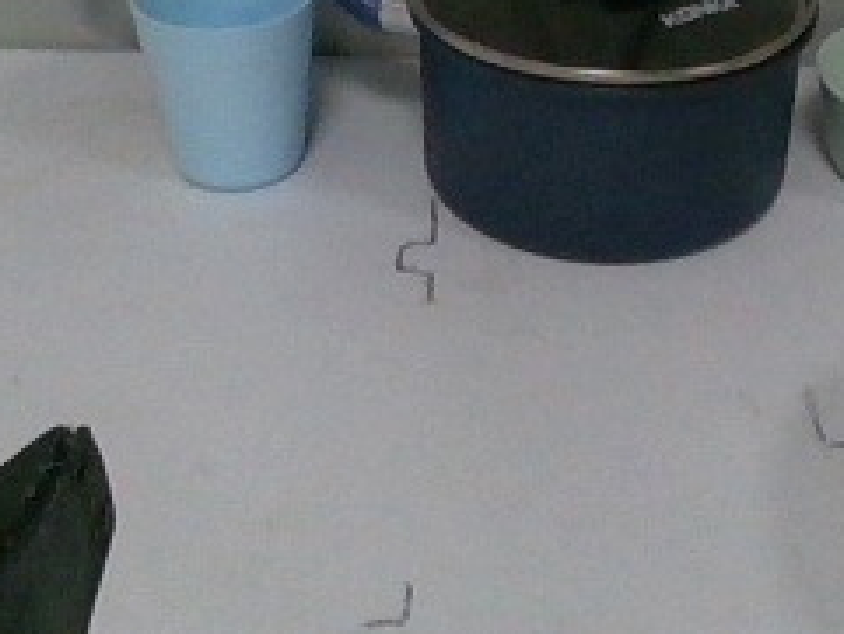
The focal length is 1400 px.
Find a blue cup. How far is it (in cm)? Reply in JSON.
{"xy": [222, 19], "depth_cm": 60.9}
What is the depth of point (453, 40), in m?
0.529
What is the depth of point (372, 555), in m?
0.429
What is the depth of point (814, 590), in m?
0.417
